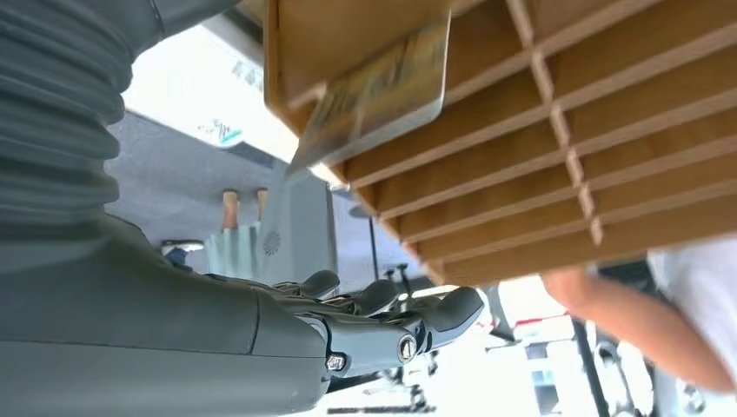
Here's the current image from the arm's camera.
The camera depth at the point at x=346, y=29 is 16 cm.
The distance from the card @ x=375, y=95 to the point at x=499, y=224 is 13 cm.
Going straight from the point at x=715, y=361 to the point at x=568, y=205 covers 70 cm.
In this photo, of the card @ x=375, y=95 and the point at x=499, y=224, the one closer to the camera is the card @ x=375, y=95.
The distance between the lens and the point at x=486, y=103 is 16 cm.
From the lens, the point at x=568, y=205 is about 20 cm away.
Comparing the point at x=481, y=208 with the point at x=346, y=25, the object at greater depth is the point at x=481, y=208.
